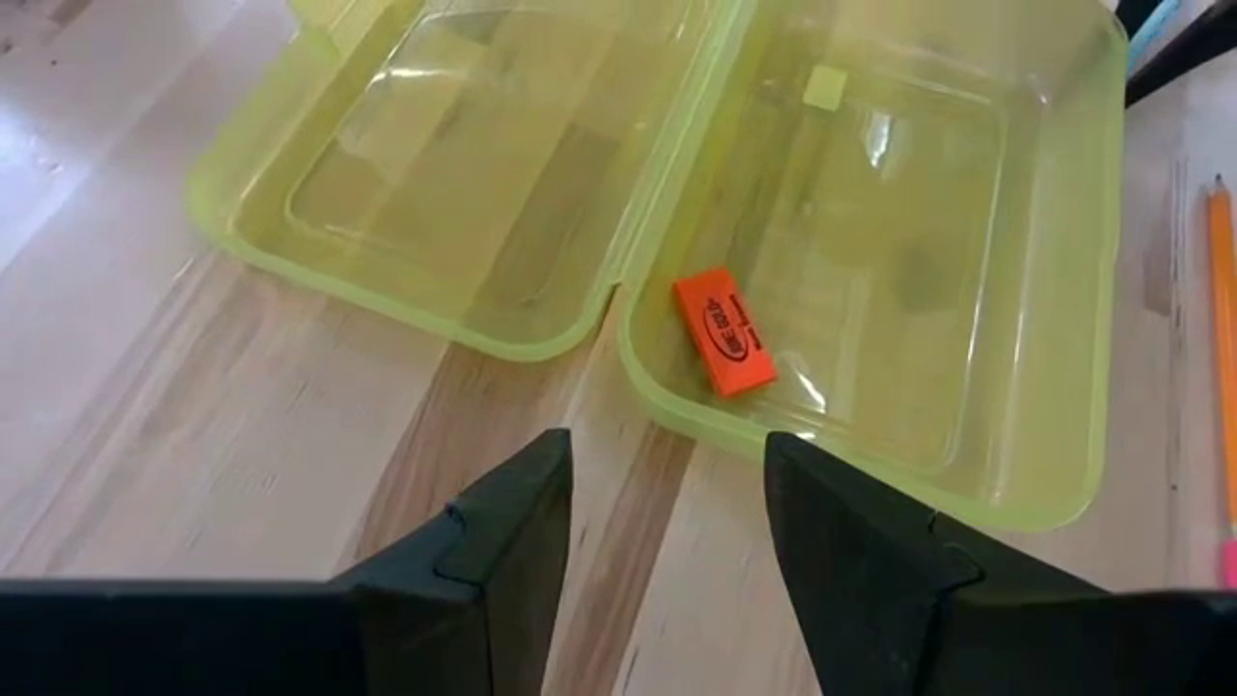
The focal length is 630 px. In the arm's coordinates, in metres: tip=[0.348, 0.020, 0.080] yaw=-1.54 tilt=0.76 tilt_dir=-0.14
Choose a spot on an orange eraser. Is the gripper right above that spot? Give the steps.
Orange eraser: at (737, 356)
Where the gripper would land: (609, 529)
Gap right in the picture ≈ 0.042 m
Gap up in the picture ≈ 0.056 m
Picture right, in the arm's axes = (cos(yaw), sin(yaw)) = (cos(-1.54), sin(-1.54)) = (0.031, -1.000)
Picture up, in the arm's axes = (-sin(yaw), cos(yaw)) = (1.000, 0.031)
Move = gap right × picture right + gap up × picture up = 0.042 × (0.031, -1.000) + 0.056 × (1.000, 0.031) = (0.057, -0.040) m
Goal = tip + move = (0.348, 0.020) + (0.057, -0.040) = (0.405, -0.020) m
Length of the move = √(0.057² + (-0.040)²) = 0.070 m
Lined up (within 0.02 m)? 0.070 ≥ 0.02, so no
